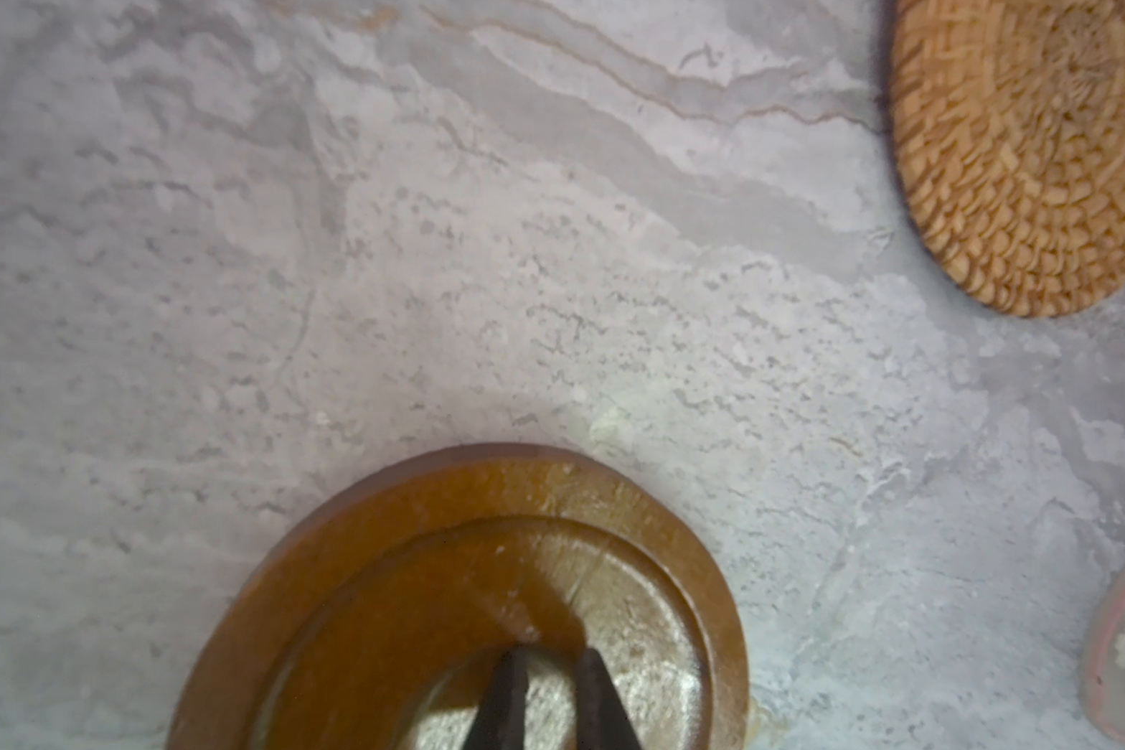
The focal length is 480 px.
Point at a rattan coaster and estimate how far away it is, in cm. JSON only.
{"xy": [1052, 75], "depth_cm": 11.4}
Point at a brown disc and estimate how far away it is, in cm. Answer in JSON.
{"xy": [487, 547], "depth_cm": 8.8}
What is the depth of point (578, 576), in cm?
9.3
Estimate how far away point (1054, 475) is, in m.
0.138
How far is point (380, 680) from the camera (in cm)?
8.7
